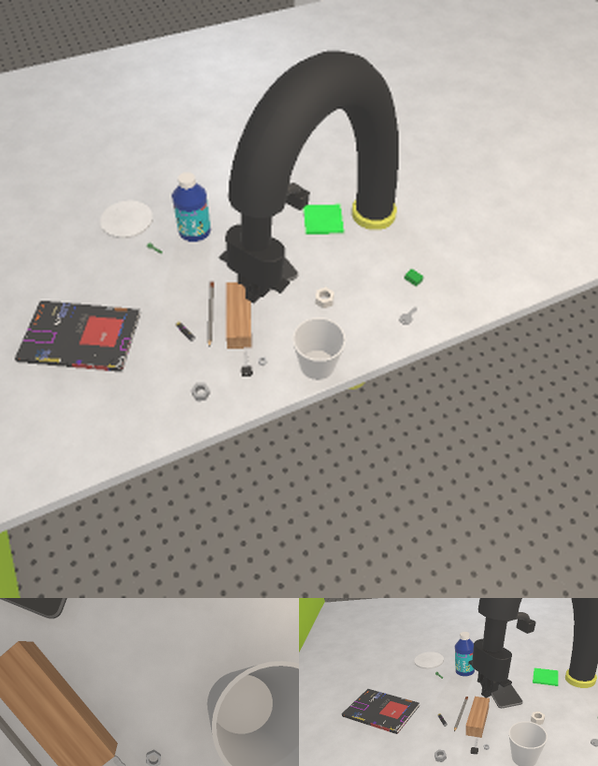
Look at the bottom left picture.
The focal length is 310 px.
(1) How far is the nut at (157, 761) from me, looking through this camera? Use millimeters.
Solution: 286 mm
(2) How far away from the viewer does the pencil at (2, 724) sit? Use millimeters.
Solution: 275 mm
(3) Measure the straight-line distance from the block at (51, 711) to the pencil at (2, 724). Use millimeters.
Solution: 63 mm
(4) What depth would a depth sensor at the camera report for the block at (51, 711)? Use millimeters.
Solution: 247 mm
(5) Work out how far the cup at (275, 723) is from the nut at (157, 761). Use millimeters.
Solution: 108 mm
(6) How far is the point at (156, 623) away from the point at (151, 614)? Use millimeters.
Solution: 9 mm
(7) i need the depth for the cup at (275, 723)
Use millimeters.
Solution: 272 mm
